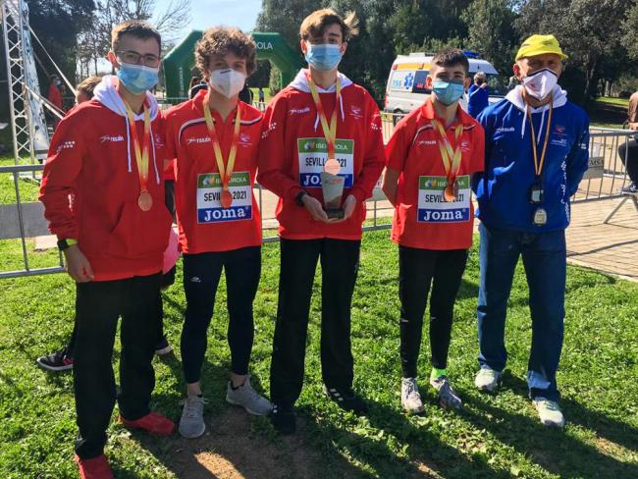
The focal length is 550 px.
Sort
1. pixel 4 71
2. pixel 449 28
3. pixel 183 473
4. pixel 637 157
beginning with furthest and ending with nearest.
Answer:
pixel 449 28
pixel 4 71
pixel 637 157
pixel 183 473

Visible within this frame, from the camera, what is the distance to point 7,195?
9.86 m

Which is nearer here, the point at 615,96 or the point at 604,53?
the point at 604,53

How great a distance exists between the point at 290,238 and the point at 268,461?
125 centimetres

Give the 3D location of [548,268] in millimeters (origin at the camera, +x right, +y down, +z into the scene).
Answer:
(1444, 182, 3447)

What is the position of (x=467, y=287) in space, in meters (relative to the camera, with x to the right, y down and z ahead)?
(1.58, 0.51, 5.82)

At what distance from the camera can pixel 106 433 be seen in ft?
10.2

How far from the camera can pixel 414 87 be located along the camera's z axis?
2267 cm

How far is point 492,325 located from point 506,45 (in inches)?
1266

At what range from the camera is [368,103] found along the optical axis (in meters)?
3.10

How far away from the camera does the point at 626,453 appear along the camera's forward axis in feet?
10.4

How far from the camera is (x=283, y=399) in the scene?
10.9ft

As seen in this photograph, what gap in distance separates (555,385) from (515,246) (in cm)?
95

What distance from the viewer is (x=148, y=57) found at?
2.71 metres

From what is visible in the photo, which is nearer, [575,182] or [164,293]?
[575,182]

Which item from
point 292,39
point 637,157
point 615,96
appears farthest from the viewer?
point 615,96

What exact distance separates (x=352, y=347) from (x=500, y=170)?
1.84 m

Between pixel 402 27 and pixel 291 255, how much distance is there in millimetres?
36231

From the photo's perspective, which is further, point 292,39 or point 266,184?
point 292,39

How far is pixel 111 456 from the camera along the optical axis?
304 cm

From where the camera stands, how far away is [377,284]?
232 inches

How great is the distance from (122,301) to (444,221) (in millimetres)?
1866

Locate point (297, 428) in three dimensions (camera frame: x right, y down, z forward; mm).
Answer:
(-129, 1153, 3338)
